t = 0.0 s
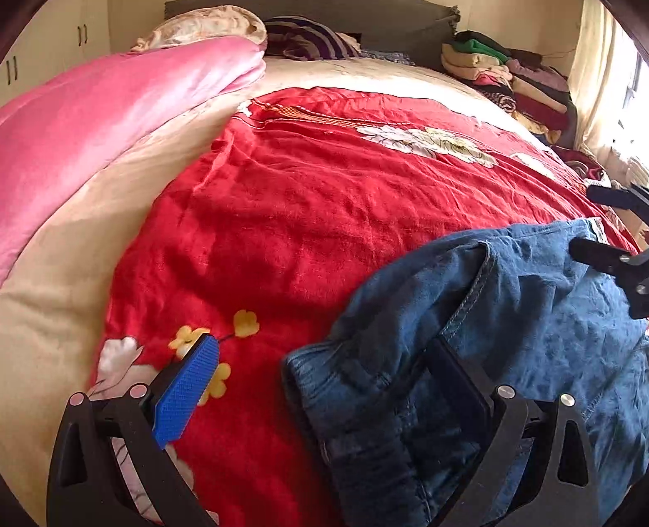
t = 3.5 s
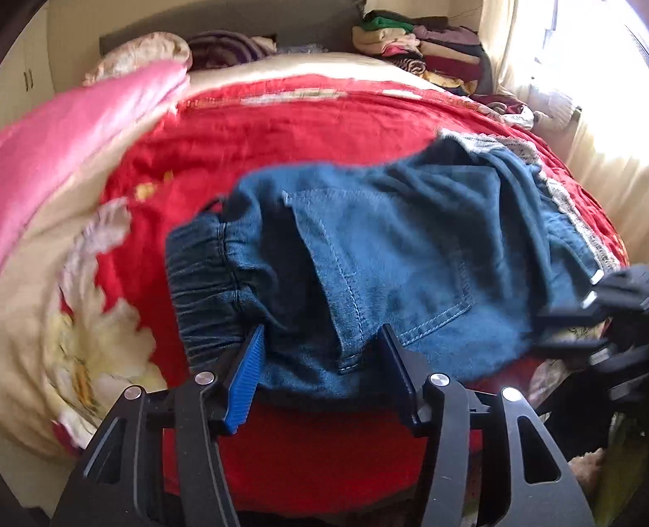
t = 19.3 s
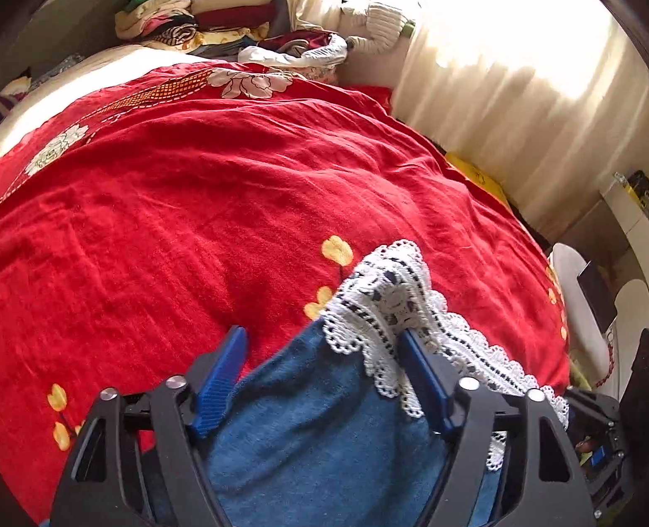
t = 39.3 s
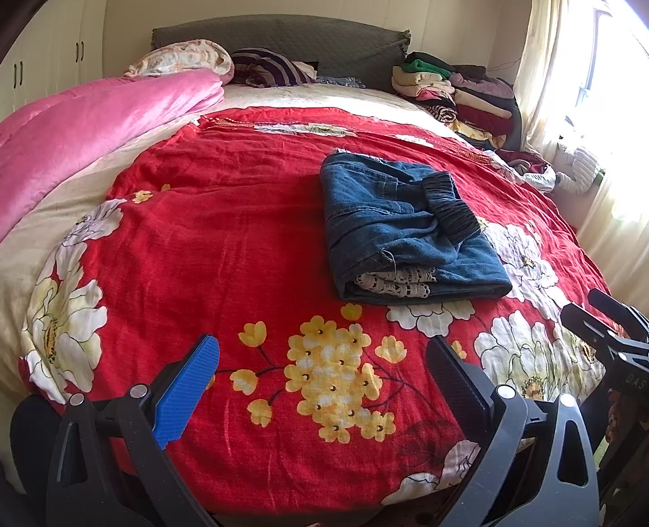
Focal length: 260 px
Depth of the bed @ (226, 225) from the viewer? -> Somewhere near 230 mm.
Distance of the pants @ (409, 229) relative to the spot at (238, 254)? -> ~137 mm
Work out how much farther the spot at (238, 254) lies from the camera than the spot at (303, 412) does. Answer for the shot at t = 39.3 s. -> That's about 69 mm.
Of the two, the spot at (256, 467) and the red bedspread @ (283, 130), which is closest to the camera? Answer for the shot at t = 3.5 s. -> It looks like the spot at (256, 467) is nearer.
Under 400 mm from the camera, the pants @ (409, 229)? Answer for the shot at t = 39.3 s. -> Yes.
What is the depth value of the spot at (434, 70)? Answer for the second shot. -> I'd estimate 1282 mm.
